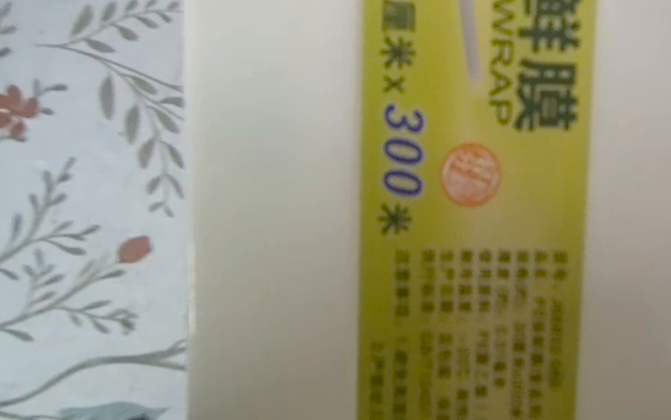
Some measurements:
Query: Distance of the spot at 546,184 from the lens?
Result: 72 millimetres
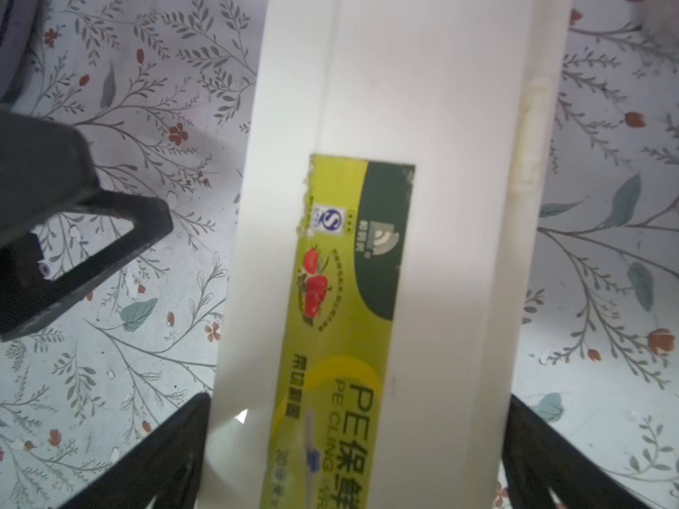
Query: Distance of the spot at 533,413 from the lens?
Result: 81 millimetres
